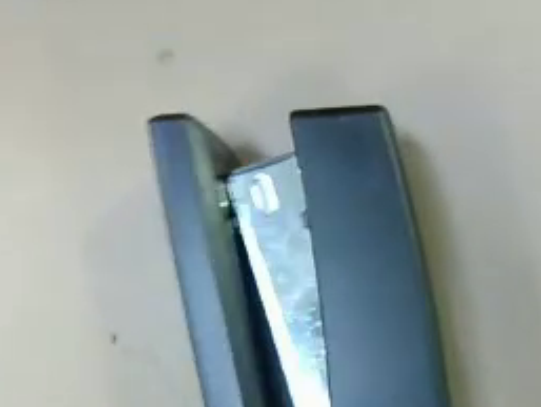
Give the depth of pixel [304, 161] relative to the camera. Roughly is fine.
13 cm
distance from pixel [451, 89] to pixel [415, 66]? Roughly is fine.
1 cm
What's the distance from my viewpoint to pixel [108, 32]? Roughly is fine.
17 cm
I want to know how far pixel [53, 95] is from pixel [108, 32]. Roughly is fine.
2 cm
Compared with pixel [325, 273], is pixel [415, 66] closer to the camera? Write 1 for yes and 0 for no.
0
